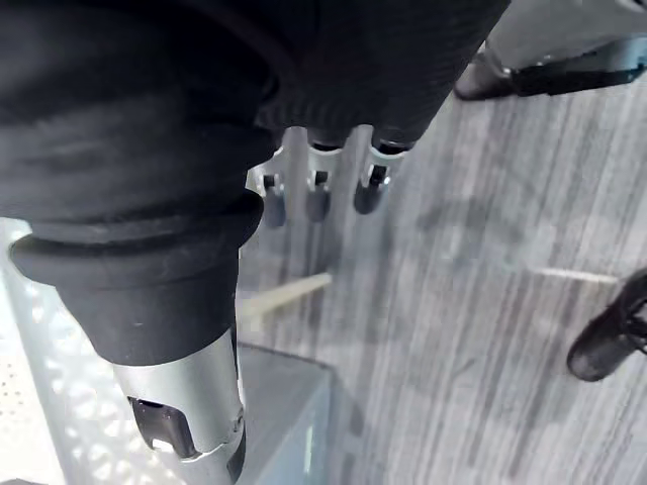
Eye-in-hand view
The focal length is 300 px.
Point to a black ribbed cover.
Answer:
(152, 152)
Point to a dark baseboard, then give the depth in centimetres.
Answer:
I'd need a view that shows the dark baseboard, and this one doesn't.
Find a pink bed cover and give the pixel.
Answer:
I can't answer that: there isn't a pink bed cover in the photo.
